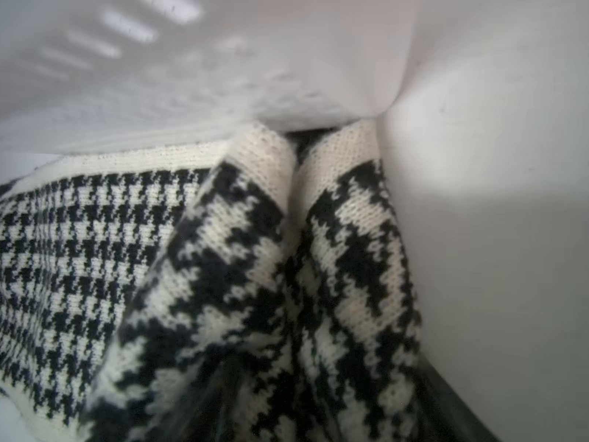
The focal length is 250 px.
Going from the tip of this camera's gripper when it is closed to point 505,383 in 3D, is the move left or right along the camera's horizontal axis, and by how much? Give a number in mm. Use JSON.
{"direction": "right", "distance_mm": 61}

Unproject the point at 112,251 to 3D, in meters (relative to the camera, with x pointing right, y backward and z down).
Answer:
(-0.115, -0.168, 0.018)

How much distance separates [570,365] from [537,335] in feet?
0.034

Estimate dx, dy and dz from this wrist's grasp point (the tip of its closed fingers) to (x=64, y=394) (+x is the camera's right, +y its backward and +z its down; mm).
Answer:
(-162, -86, 58)

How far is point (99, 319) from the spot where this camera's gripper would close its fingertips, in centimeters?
15.2

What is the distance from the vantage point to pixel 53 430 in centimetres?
18.4

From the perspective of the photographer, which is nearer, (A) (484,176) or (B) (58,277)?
(A) (484,176)

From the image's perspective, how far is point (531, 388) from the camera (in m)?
0.073

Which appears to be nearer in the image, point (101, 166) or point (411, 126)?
point (411, 126)

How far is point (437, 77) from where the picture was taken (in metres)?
0.093

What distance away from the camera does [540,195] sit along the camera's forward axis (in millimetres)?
75

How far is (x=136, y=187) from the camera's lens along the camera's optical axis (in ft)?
0.524

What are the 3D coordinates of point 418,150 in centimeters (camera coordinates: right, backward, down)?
(5.0, -9.5, -2.6)

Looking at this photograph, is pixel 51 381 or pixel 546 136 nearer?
pixel 546 136

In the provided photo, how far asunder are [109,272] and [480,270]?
0.663 ft

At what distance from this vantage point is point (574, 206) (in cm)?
7.1

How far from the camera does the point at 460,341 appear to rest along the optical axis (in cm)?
8.4

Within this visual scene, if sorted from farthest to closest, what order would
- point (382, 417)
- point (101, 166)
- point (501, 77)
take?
point (101, 166) → point (501, 77) → point (382, 417)

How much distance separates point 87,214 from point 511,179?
0.788 ft

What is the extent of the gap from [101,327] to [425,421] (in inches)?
7.46

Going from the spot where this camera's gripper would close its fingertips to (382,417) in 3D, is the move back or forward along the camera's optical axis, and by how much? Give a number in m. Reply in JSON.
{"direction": "back", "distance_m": 0.033}

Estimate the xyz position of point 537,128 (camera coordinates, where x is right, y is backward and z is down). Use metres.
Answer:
(0.083, -0.077, -0.029)

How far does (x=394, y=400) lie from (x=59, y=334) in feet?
0.744

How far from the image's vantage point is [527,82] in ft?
0.260

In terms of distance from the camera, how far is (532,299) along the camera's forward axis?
0.075 meters

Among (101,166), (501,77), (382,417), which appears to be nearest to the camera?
(382,417)

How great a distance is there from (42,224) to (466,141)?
29.8 cm
